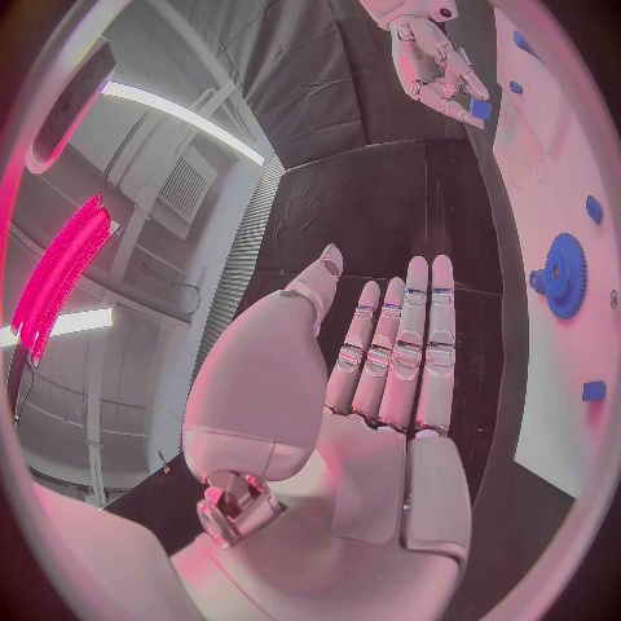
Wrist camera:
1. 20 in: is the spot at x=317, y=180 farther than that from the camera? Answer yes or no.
yes
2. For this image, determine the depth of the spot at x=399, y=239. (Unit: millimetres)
731 mm
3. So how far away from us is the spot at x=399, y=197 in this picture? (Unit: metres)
0.783 m
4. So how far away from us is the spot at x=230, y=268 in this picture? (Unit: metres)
1.385 m
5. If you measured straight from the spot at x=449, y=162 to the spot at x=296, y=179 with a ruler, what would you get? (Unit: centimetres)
106.6 cm
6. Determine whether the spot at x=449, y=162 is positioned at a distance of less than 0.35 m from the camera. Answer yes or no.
no
